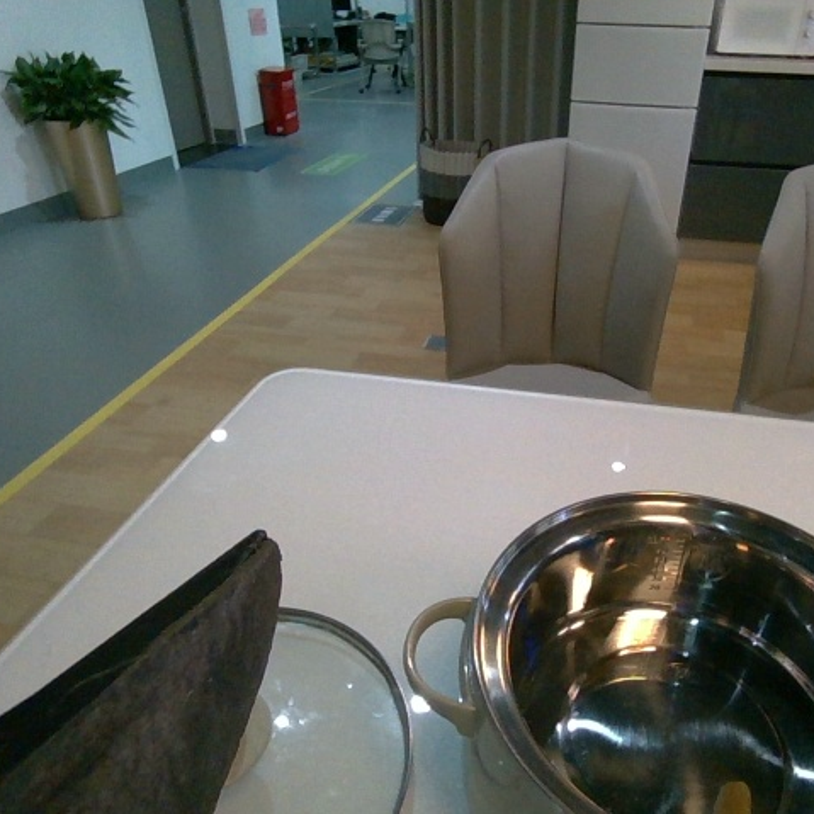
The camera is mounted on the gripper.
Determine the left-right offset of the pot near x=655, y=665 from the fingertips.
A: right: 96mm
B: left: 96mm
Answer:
A
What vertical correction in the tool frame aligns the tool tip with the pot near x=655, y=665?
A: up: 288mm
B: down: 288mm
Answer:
B
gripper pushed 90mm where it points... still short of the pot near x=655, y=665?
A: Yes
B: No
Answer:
A
